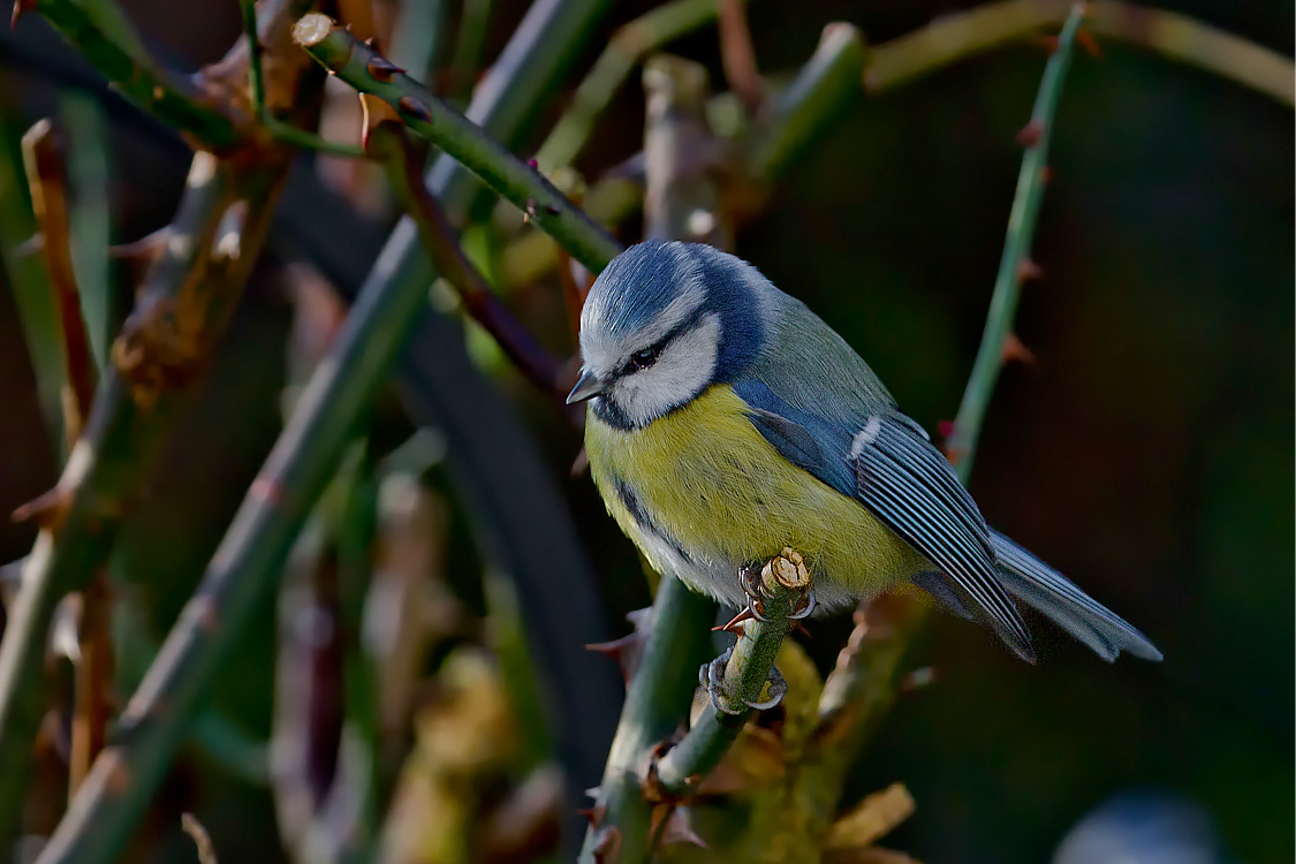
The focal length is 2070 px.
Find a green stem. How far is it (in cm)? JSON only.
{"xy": [1012, 255], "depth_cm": 34.7}
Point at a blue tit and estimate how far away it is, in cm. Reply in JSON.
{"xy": [788, 455], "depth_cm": 34.3}
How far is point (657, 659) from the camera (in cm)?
33.3
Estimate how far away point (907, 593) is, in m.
0.360
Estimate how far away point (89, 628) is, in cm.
36.7
